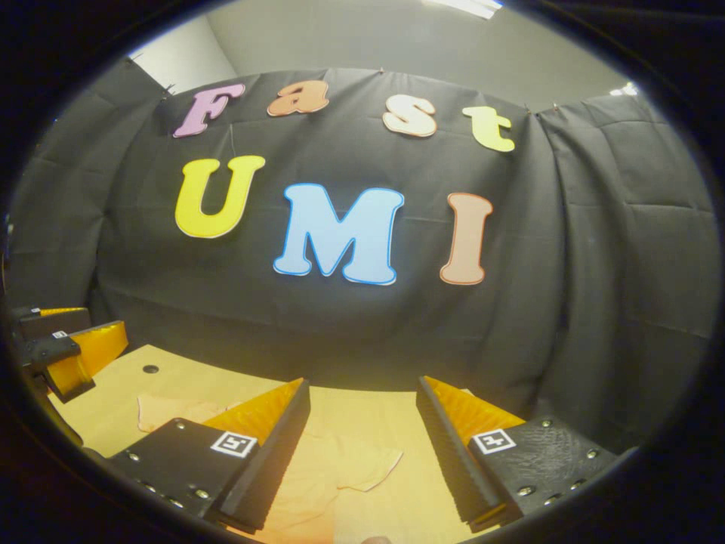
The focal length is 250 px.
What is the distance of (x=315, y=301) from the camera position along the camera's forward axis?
1.491ft

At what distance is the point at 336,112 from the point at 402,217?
0.833 ft

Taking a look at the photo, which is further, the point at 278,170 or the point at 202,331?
the point at 202,331

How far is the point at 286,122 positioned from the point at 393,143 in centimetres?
19.5

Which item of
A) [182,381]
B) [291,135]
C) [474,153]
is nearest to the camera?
[291,135]

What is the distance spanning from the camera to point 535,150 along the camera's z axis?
35.6 centimetres

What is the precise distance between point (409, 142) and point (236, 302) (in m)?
0.494

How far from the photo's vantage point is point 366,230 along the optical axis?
432 millimetres

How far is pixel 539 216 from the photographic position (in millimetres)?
421

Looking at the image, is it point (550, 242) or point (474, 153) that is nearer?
point (474, 153)

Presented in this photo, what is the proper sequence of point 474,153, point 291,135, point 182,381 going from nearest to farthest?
1. point 291,135
2. point 474,153
3. point 182,381

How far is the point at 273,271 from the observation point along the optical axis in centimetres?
43.8

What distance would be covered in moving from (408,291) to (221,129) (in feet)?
1.702

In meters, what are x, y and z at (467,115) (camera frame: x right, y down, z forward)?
(0.208, -0.357, 0.348)

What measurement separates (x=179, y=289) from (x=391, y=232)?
492mm

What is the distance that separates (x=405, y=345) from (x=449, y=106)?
57.1 cm

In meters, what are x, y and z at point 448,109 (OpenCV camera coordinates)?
(0.170, -0.367, 0.348)

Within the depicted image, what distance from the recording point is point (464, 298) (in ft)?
1.546

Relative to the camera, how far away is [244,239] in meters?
0.418

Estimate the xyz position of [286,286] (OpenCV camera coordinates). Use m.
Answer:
(-0.146, 0.032, 0.446)

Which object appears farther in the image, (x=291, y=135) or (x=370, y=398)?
(x=370, y=398)

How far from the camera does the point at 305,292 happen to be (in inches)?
17.72

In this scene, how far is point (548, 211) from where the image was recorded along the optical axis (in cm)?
40.9
